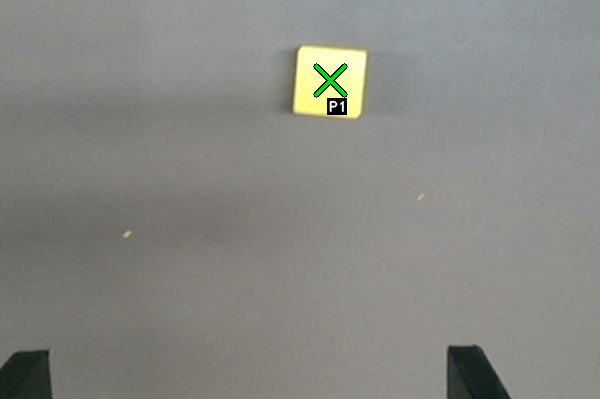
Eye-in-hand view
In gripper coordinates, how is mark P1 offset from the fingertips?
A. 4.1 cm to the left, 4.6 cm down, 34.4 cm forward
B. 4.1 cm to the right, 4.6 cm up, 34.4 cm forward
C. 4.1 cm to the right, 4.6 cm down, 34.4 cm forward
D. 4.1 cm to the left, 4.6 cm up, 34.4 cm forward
B
